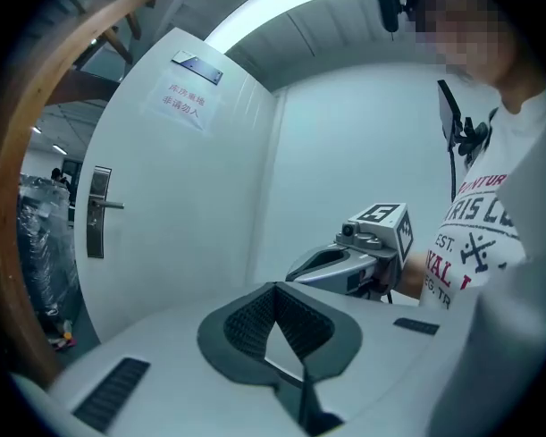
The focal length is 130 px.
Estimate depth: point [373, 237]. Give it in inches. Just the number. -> 5.5
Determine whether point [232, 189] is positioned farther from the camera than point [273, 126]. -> Nope
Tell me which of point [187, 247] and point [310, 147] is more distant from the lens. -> point [310, 147]
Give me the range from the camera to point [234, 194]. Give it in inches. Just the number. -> 28.8
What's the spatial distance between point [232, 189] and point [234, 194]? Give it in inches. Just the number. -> 1.2
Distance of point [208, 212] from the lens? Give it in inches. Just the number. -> 25.0
